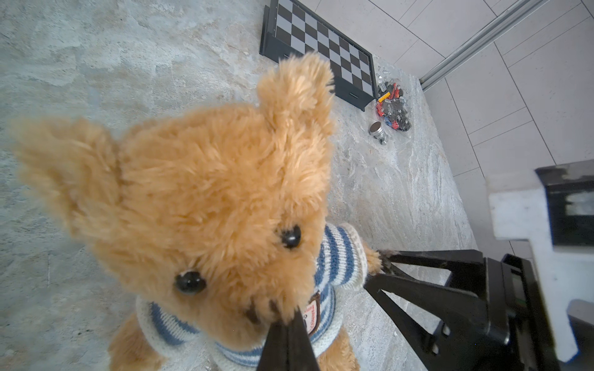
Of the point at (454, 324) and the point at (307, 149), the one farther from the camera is the point at (454, 324).
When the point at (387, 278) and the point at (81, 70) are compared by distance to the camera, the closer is the point at (387, 278).
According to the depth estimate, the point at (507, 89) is 21.5 in from the camera.
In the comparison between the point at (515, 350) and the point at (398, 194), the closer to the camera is the point at (515, 350).
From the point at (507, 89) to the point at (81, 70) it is 34.5 in.
